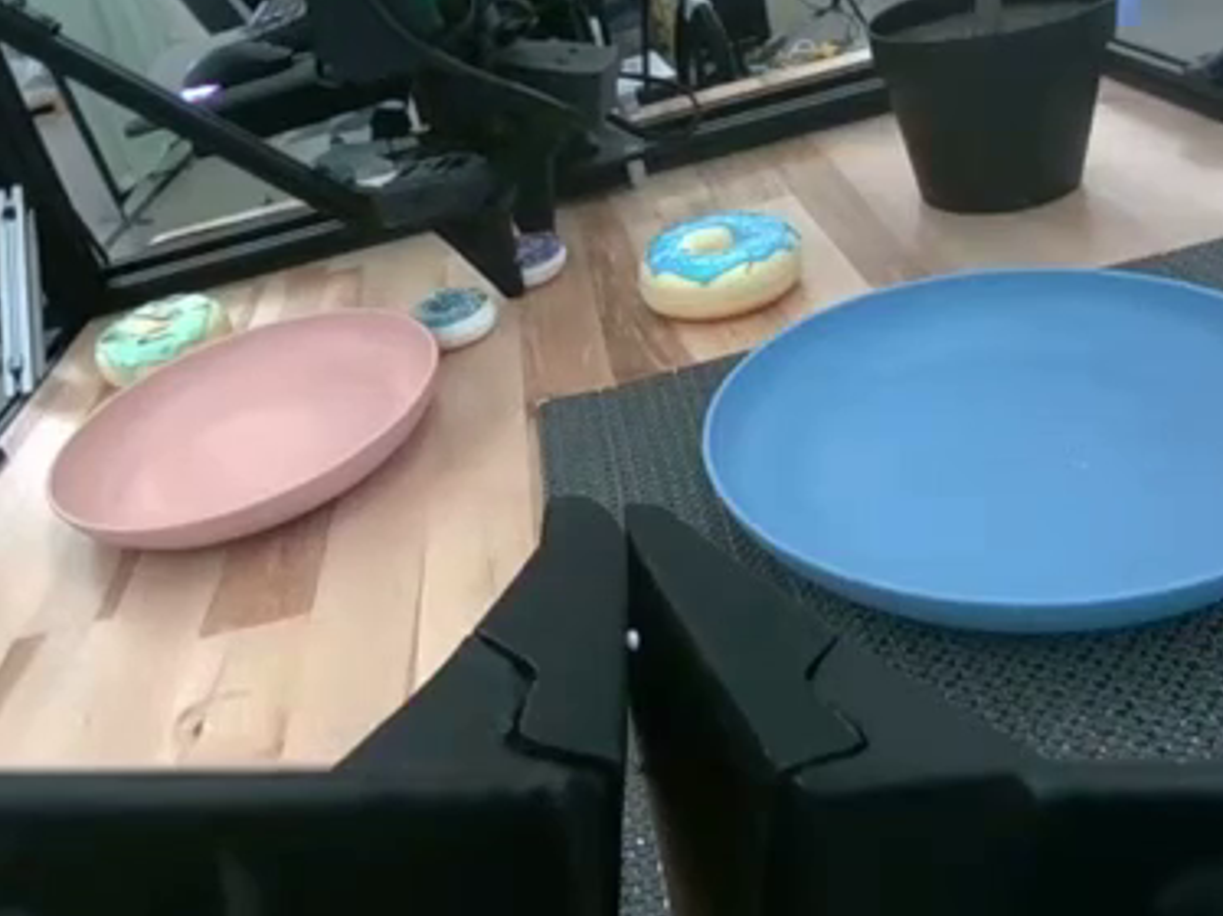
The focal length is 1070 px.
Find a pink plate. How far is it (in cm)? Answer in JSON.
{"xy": [263, 423], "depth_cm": 53.9}
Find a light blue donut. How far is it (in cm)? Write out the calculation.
Pixel: (763, 237)
Endpoints: (648, 268), (785, 223)
Apparent size = √((785 - 648)² + (268 - 223)²) = 144 px
Physical size ≈ 7.3 cm
Distance from the camera = focal length · physical size / apparent size = 1070 · 7.3 / 144 = 54.2 cm
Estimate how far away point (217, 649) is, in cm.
39.1
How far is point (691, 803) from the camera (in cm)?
7.9
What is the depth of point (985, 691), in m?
0.29
